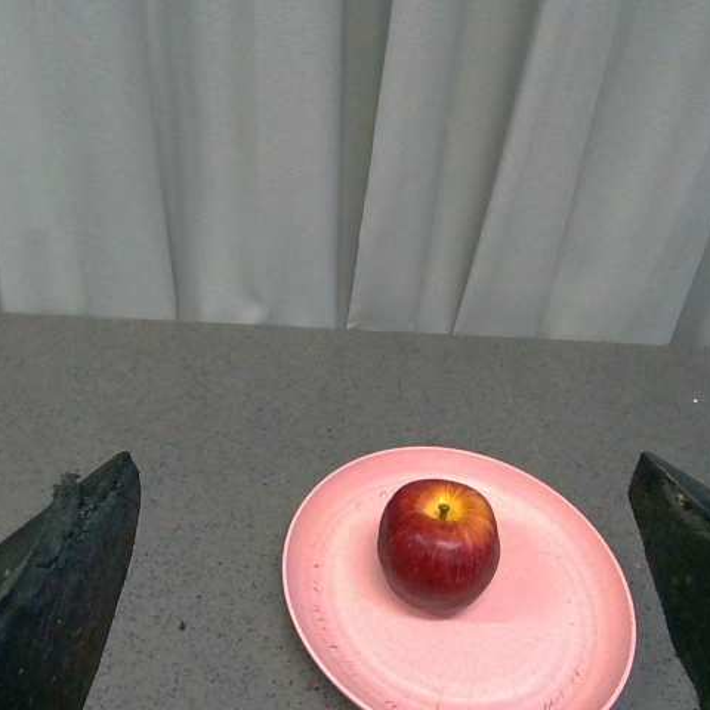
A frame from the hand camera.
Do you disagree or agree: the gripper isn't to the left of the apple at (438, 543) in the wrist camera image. Disagree
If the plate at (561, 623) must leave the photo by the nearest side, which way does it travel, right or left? Right
